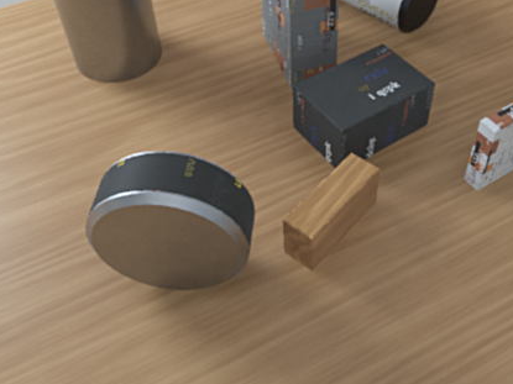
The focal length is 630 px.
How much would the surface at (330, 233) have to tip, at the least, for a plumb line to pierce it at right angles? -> 90 deg
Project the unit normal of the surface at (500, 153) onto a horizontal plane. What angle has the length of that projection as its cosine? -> 0 deg
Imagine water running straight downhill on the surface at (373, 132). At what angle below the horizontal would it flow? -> 90 deg
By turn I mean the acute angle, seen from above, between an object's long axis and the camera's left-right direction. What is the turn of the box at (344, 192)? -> 49 deg
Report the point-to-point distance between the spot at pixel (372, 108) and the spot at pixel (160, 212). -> 16 centimetres
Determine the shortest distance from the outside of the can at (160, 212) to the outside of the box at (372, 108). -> 8 centimetres
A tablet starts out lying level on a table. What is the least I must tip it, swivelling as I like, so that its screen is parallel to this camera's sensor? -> 40 deg
